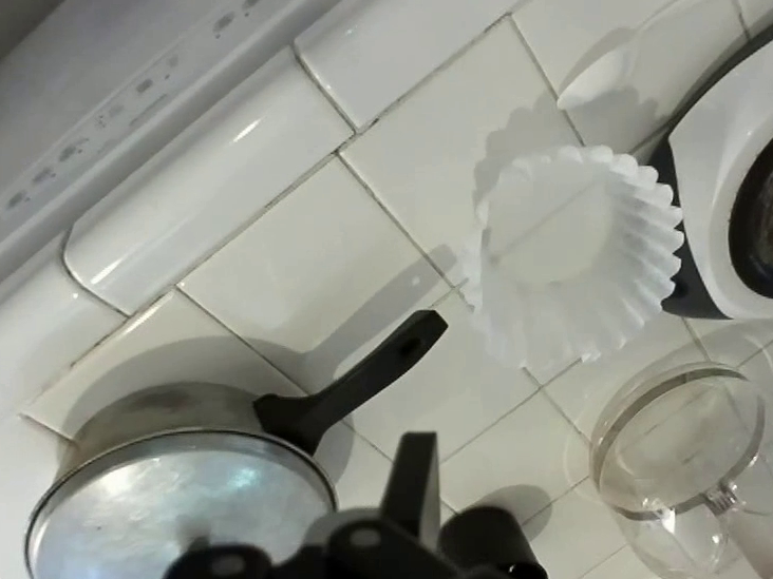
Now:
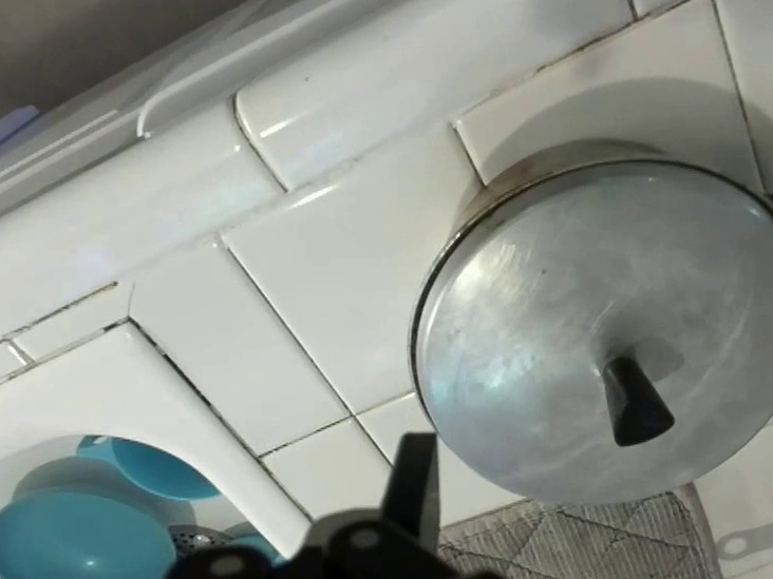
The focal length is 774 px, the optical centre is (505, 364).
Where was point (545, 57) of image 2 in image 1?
[72, 357]
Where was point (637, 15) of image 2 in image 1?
[128, 315]
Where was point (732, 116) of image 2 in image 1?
[238, 348]
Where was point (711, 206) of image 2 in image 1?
[200, 455]
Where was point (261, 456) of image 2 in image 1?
out of view
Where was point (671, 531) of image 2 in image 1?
out of view
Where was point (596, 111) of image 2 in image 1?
[131, 375]
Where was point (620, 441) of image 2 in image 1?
out of view
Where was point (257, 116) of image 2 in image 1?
out of view
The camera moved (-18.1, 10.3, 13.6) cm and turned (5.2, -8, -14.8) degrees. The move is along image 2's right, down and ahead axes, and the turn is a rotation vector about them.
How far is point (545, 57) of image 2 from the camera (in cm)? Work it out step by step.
Same point in image 1: (72, 357)
Lens distortion: small
With the camera's turn undone = (72, 357) rotated by (-5.2, 8, 14.8) degrees = (210, 335)
Disparity in x = 210 - 545 = -335 px
Pixels from centre = 210 - 505 = -295 px
Depth = (focal length * move right - pixels from centre * move ahead) / disparity = (774 * (-18.1) - (-295) * 13.6) / (-335) = (-14009.4 - (-4012)) / (-335) = -9997.4 / (-335) = 29.8 cm
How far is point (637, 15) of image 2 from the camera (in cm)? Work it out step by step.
Same point in image 1: (128, 315)
Lens distortion: small
With the camera's turn undone = (128, 315) rotated by (-5.2, 8, 14.8) degrees = (269, 310)
Disparity in x = 269 - 637 = -368 px
Pixels from centre = 269 - 505 = -236 px
Depth = (focal length * move right - pixels from centre * move ahead) / disparity = (774 * (-18.1) - (-236) * 13.6) / (-368) = (-14009.4 - (-3209.6)) / (-368) = -10799.8 / (-368) = 29.3 cm
